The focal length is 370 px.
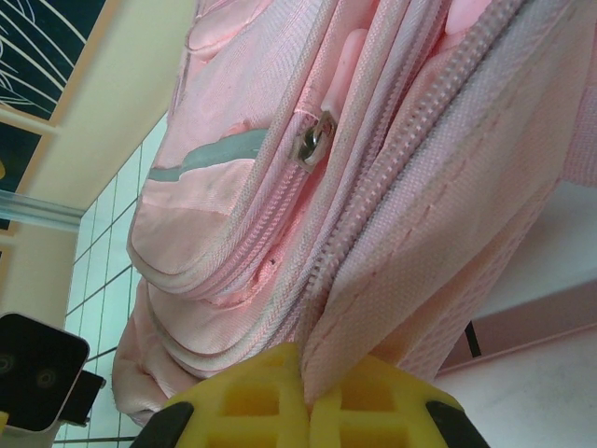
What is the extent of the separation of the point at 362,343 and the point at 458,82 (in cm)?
4.9

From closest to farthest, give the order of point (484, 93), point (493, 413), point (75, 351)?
point (484, 93) → point (493, 413) → point (75, 351)

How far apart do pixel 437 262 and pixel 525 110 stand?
1.26 inches

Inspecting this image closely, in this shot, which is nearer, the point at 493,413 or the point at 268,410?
the point at 268,410

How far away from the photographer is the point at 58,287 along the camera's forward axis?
732 millimetres

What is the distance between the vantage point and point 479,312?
161mm

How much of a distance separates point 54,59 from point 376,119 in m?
0.540

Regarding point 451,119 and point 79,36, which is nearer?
point 451,119

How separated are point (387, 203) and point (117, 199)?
0.616m

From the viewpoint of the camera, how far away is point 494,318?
15.5 cm

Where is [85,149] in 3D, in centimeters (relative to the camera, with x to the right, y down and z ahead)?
(-35.6, -13.1, 61.2)

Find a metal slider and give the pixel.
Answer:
(314,138)

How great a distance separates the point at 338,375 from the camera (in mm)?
72

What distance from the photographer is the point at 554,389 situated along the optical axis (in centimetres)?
11.7

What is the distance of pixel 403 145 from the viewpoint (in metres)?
0.065

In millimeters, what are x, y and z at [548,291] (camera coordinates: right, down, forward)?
(99, 25, 144)

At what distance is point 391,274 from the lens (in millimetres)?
66

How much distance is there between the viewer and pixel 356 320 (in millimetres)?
66
